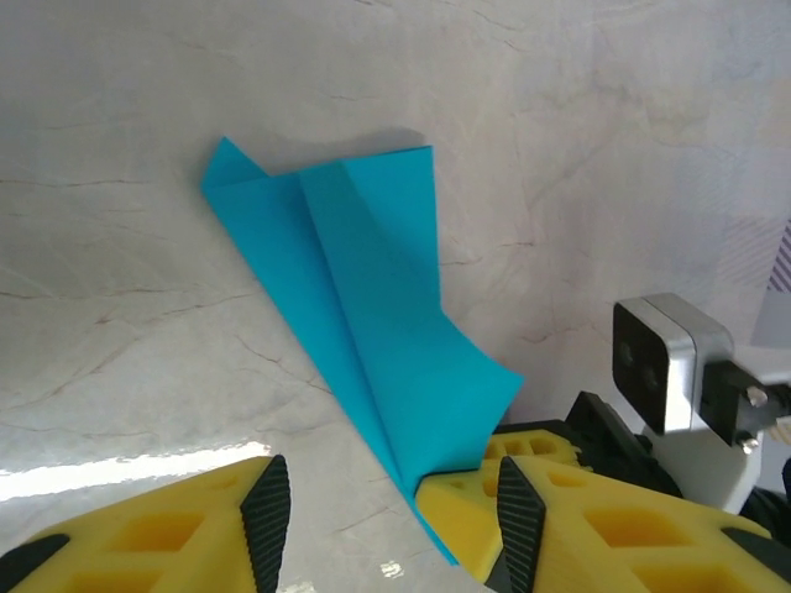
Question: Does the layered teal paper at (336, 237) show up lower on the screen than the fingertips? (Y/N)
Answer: N.

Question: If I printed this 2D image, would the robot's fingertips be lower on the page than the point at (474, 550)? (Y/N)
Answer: N.

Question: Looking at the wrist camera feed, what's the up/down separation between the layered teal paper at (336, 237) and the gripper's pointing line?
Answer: You need 27 millimeters up.

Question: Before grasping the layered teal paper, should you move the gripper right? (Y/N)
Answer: N

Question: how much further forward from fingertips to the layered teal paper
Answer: About 65 millimeters along the axis.

